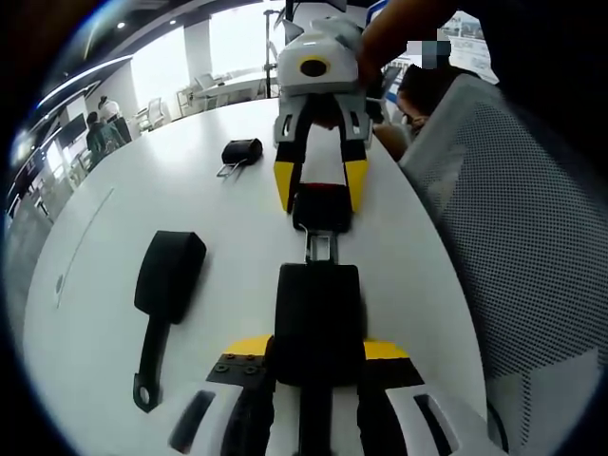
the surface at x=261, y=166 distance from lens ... 241mm
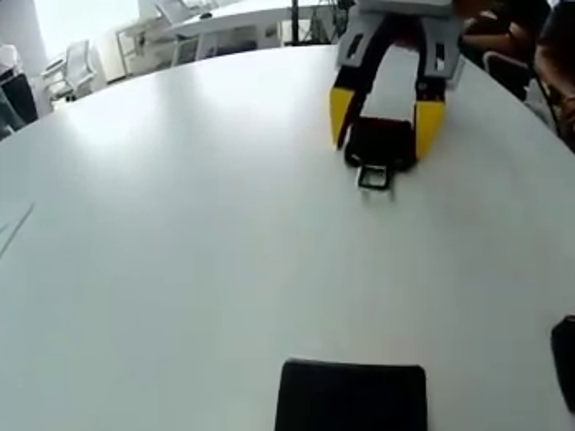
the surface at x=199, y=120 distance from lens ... 373mm
